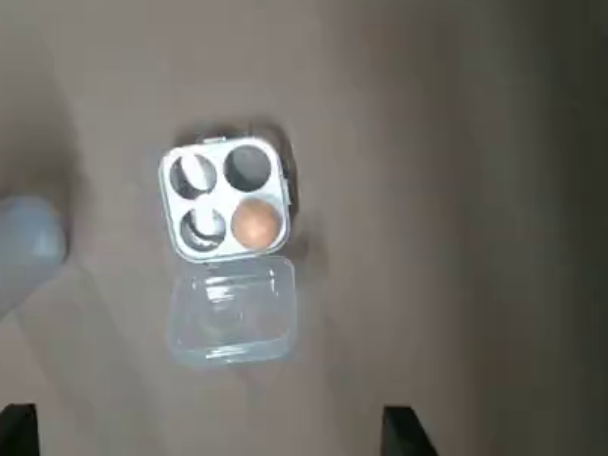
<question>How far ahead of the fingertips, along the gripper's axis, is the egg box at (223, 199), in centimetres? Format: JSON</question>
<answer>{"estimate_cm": 35.3}</answer>
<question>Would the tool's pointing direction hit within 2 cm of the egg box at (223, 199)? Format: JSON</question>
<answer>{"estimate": false}</answer>
